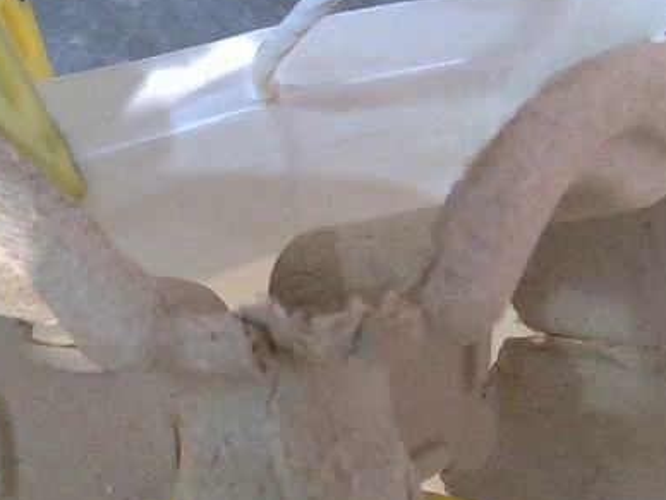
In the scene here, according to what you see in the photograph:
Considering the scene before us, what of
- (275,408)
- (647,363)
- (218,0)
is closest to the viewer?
(275,408)

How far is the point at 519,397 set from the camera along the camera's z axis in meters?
0.119

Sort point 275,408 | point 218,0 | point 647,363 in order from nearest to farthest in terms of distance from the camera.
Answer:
1. point 275,408
2. point 647,363
3. point 218,0

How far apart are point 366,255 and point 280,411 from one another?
0.78 inches

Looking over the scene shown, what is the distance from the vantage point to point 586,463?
11.9 centimetres

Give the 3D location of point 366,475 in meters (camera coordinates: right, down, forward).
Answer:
(0.003, 0.021, 0.061)

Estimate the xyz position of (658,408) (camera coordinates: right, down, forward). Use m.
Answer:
(0.054, 0.027, 0.113)

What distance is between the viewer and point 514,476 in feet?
0.403

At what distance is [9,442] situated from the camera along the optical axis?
0.112m

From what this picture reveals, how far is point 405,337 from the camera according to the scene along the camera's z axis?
0.210ft

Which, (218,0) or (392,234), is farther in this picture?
(218,0)

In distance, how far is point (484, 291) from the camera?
0.214 ft

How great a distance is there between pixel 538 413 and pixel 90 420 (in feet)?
0.252

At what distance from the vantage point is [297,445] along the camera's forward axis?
60mm

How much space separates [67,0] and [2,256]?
40.7 cm

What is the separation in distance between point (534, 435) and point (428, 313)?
6.7 cm

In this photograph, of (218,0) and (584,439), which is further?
(218,0)

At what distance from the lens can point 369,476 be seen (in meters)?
0.061

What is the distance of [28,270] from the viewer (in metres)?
0.064

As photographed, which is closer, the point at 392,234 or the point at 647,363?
the point at 392,234

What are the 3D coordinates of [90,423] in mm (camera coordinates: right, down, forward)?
(-39, 28, 106)

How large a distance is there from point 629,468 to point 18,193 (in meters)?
0.107
